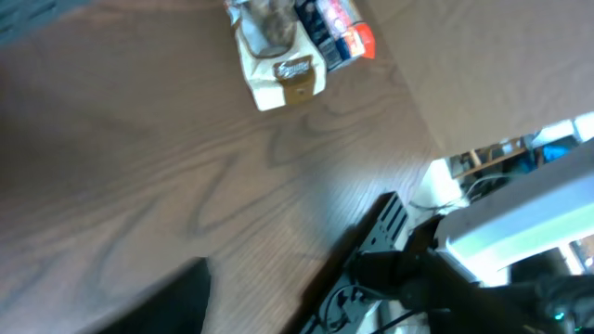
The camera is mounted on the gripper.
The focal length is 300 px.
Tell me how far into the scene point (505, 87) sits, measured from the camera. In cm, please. It's about 69.5 centimetres away.
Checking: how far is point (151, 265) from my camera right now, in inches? Roughly 10.5 inches.
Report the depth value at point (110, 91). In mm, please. Roughly 283 millimetres from the viewpoint.
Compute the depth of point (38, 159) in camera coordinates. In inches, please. It's about 9.1 inches away.
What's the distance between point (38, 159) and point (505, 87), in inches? Close to 33.2 inches.
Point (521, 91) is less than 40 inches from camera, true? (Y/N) Y.
